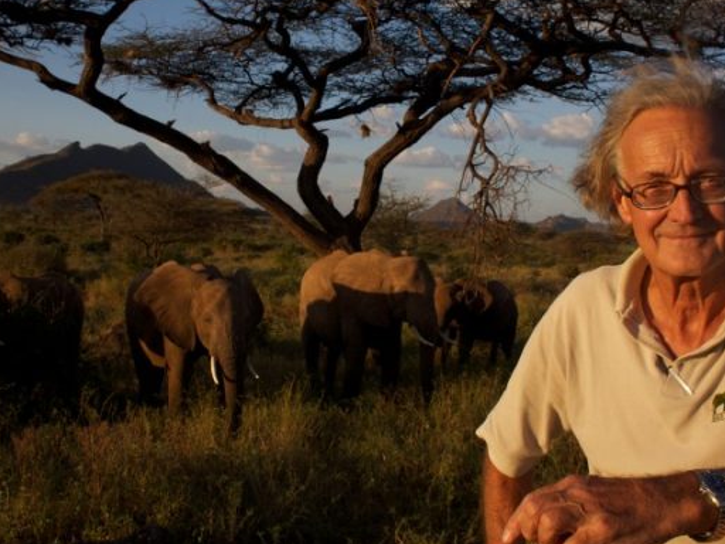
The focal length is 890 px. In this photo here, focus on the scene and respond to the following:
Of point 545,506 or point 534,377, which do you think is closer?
point 545,506

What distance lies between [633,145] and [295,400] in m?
5.53

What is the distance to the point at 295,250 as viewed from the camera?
109 feet

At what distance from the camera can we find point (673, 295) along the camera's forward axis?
2496mm

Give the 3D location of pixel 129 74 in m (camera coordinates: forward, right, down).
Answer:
(13.30, -3.50, -2.97)

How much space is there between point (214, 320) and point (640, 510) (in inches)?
255

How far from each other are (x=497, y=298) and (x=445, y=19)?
12.6 feet

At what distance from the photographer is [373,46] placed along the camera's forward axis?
31.5 ft

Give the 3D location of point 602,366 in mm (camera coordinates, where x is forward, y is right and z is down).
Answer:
(2504, 667, 261)

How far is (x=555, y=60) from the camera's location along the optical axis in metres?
11.6

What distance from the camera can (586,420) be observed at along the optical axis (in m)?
2.53

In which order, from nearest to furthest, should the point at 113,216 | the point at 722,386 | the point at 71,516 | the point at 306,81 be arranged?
the point at 722,386 → the point at 71,516 → the point at 306,81 → the point at 113,216

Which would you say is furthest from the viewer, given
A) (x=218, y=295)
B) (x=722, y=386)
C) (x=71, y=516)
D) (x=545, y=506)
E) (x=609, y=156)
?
(x=218, y=295)

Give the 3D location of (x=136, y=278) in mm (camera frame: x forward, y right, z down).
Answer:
(10305, -2612, 73)

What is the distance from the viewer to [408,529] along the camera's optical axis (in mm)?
5000

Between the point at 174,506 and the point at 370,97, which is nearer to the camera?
the point at 174,506

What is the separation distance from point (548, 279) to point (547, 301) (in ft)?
21.1

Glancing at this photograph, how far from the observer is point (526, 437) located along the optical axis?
266cm

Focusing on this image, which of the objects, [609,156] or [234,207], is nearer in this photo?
[609,156]

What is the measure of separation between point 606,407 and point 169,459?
3.74 meters

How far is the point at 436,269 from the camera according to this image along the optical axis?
2534cm

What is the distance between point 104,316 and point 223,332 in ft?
24.1

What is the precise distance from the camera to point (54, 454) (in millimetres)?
5872
